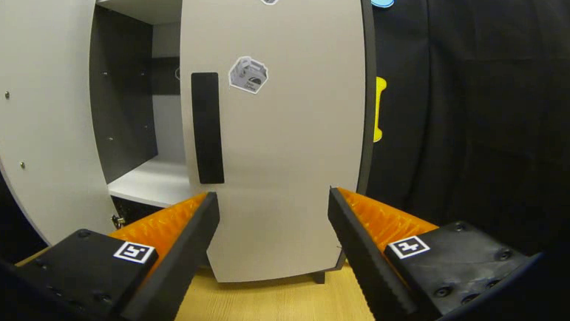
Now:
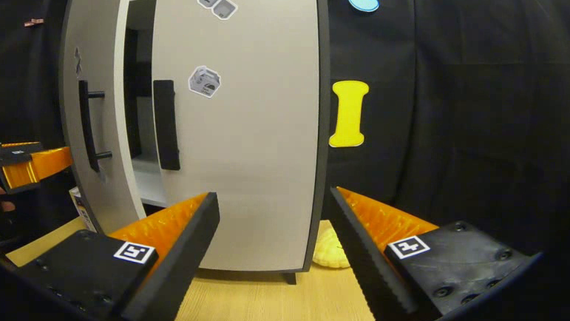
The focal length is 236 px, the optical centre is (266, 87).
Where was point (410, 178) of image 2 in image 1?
[425, 174]
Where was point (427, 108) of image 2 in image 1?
[442, 104]
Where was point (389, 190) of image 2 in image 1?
[403, 187]
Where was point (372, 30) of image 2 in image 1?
[388, 26]
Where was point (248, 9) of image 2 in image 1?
out of view
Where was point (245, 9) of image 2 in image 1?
out of view
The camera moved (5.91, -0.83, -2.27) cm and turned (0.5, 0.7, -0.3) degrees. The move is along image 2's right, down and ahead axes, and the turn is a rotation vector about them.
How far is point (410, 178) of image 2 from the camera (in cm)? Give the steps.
In image 1: (425, 174)
Lens distortion: too large to triangulate
Depth by eye ≈ 94.2 cm
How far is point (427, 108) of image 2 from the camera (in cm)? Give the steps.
In image 1: (442, 104)
Lens distortion: too large to triangulate
Depth by eye ≈ 90.6 cm
